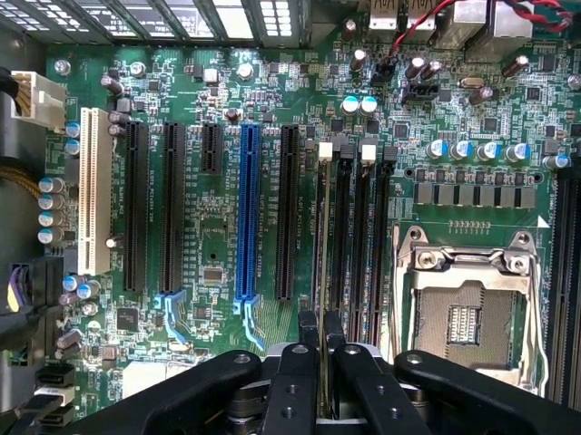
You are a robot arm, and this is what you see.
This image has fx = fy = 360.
How distant is the white clip seen at column 325, row 152 from the ram seen at column 323, row 273?
[A] 39 millimetres
[B] 62 millimetres
Answer: [B] 62 millimetres
From the camera's point of view, which is nearer: the empty socket seen at column 467, row 317 or the surface at column 238, row 387?
[A] the surface at column 238, row 387
[B] the empty socket seen at column 467, row 317
Answer: [A] the surface at column 238, row 387
How far away does the surface at column 131, row 181 sit from the point where this was shot?
[A] 340 millimetres
[B] 186 millimetres
Answer: [B] 186 millimetres
